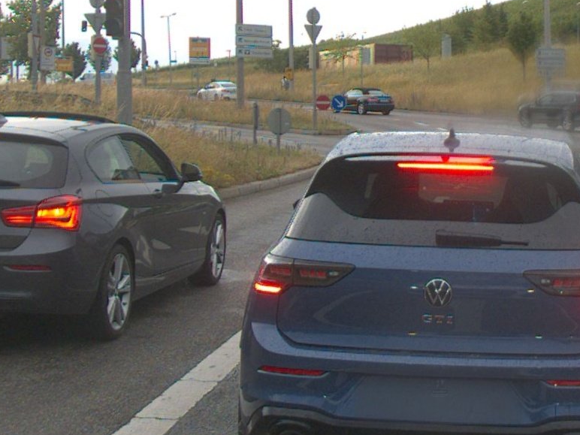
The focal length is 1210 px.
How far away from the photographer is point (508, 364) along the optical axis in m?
4.52

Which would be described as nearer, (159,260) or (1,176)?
(1,176)

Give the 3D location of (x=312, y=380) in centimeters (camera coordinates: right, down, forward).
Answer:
(9, 59, 469)

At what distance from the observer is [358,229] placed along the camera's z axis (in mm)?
4887

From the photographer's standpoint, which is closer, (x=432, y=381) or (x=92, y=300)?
(x=432, y=381)

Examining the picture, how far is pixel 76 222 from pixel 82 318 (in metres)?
0.62

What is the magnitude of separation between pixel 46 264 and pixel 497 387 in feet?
12.8

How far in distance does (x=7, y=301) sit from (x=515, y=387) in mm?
4045

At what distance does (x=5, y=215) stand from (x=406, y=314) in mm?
3817

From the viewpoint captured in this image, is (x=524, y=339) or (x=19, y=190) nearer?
(x=524, y=339)

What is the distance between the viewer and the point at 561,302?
461 centimetres

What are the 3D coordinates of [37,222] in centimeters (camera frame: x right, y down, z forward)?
(-154, 2, 781)

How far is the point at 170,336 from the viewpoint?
8.67m

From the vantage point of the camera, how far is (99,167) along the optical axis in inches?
323

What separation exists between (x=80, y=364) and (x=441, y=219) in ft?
11.8

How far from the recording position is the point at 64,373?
25.0 feet

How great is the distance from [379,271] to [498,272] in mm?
462

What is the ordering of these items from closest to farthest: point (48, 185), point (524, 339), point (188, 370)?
point (524, 339), point (188, 370), point (48, 185)

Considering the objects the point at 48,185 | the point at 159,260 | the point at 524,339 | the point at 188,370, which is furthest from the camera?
the point at 159,260

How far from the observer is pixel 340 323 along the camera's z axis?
4.74m

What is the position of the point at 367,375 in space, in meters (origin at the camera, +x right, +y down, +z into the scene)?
(0.30, 0.57, 4.69)

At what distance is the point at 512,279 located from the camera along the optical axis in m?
4.62

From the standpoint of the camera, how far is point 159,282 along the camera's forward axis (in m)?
9.26
